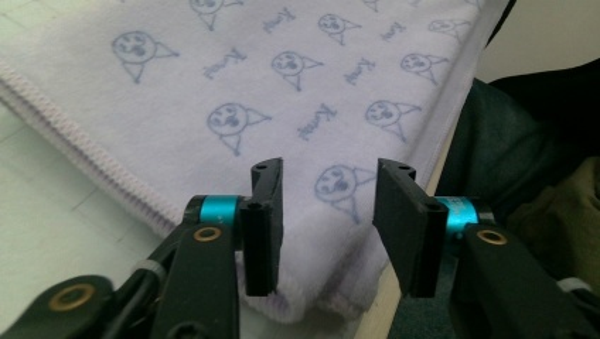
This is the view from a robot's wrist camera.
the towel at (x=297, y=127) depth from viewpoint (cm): 16
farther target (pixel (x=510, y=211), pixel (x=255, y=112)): pixel (x=510, y=211)
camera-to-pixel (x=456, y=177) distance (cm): 33
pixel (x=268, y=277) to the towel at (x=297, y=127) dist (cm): 9
